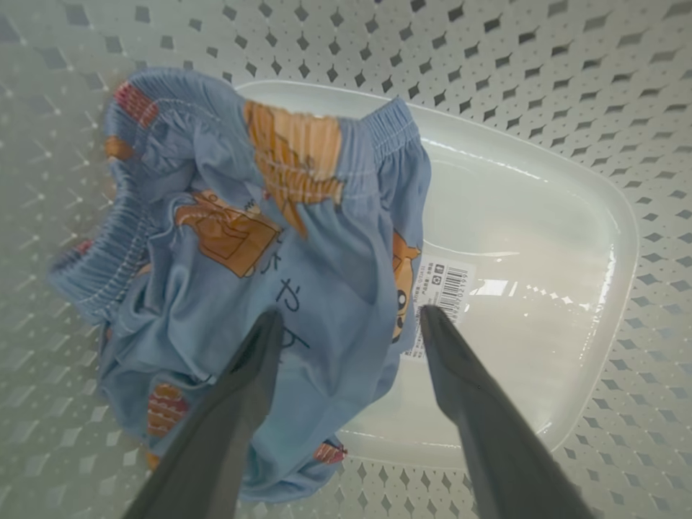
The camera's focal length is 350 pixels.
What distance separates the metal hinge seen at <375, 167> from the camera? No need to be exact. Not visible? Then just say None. None
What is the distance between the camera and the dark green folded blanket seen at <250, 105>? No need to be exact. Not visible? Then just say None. None
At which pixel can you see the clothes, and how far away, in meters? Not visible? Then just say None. <229, 216>, 0.14 meters
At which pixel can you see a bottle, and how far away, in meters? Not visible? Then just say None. None
